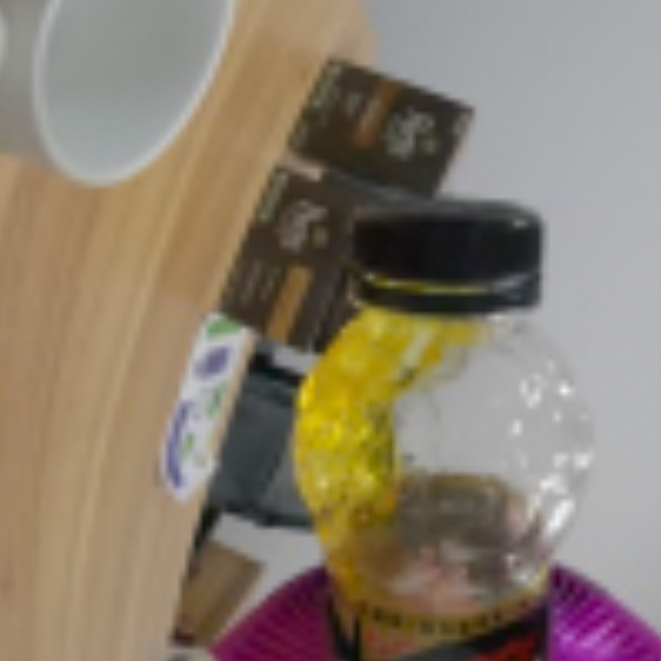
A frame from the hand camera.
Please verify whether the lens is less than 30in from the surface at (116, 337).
yes
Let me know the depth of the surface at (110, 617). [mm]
524mm
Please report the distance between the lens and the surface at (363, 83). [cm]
51.3cm
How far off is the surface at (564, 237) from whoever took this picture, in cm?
165.1cm
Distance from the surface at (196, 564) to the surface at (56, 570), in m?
1.196m
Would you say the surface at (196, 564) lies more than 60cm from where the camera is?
yes
